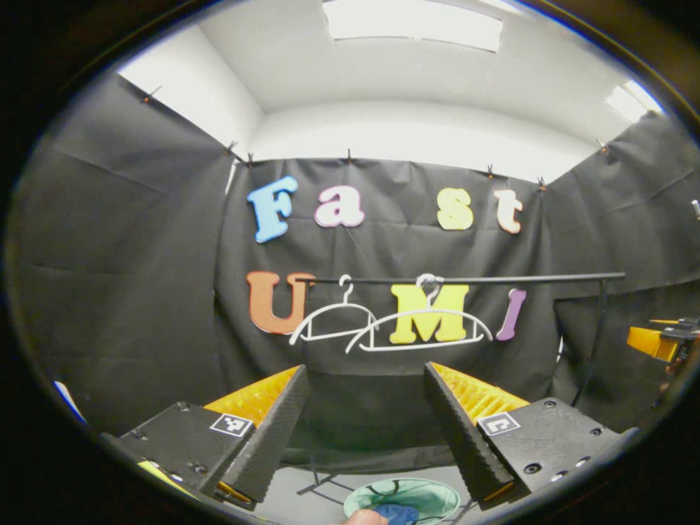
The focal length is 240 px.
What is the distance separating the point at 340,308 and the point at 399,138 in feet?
4.856

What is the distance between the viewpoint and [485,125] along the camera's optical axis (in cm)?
132.3

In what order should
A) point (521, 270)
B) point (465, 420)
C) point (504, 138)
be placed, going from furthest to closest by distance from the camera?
1. point (504, 138)
2. point (521, 270)
3. point (465, 420)

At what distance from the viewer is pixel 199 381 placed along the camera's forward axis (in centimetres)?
69.0

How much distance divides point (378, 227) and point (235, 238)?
0.649 meters

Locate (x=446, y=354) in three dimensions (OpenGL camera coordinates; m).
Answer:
(0.396, -0.438, -0.840)

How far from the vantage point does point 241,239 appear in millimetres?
982

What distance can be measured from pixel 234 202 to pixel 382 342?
996 mm

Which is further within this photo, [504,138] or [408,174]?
[504,138]

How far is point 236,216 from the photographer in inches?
39.11

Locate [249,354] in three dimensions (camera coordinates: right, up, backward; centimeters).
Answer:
(-46.3, -46.4, -90.3)

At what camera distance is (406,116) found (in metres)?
1.536

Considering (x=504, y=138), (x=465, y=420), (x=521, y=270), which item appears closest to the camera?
(x=465, y=420)

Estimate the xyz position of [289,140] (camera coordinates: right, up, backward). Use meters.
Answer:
(-0.548, 1.195, -1.713)

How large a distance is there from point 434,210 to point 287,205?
65.0cm

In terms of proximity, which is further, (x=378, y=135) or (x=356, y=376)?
(x=378, y=135)

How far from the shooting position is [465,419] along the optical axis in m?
0.071

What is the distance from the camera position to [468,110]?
1.401 metres

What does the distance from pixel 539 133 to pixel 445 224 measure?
156.7 centimetres

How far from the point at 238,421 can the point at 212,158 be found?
1331 millimetres

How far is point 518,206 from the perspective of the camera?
82.5cm

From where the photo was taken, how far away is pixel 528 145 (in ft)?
3.890
